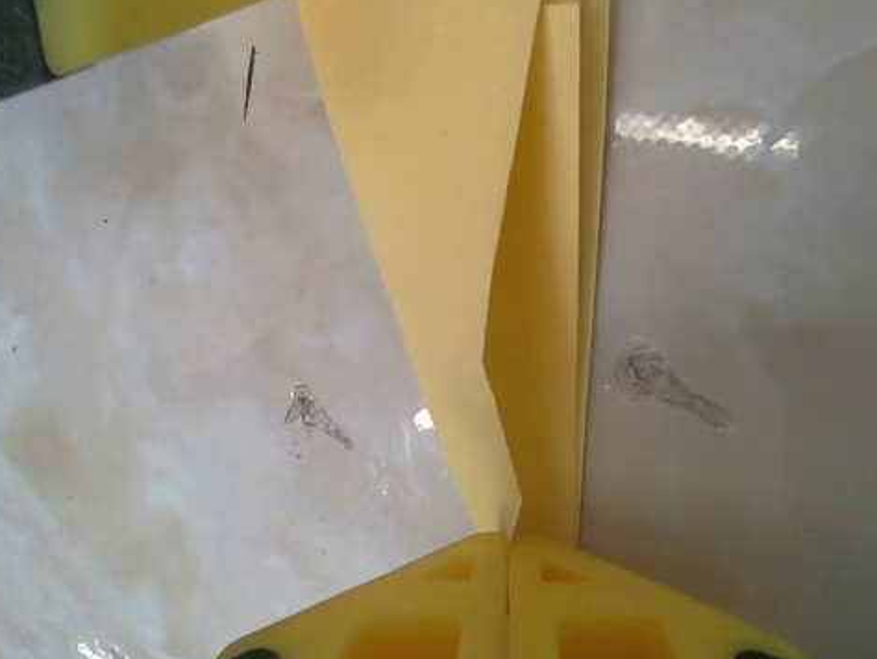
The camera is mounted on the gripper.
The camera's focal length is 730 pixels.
[request] Distance the end effector must still advance to come level with the paper at pixel [422, 34]? Report lengths in cm.
[reply] 2.4
[request] Sideways and up-down adjustment to point the claw at the paper at pixel [422, 34]? Report lengths in cm. Positive means right and down.
[reply] [-1.1, -6.3]
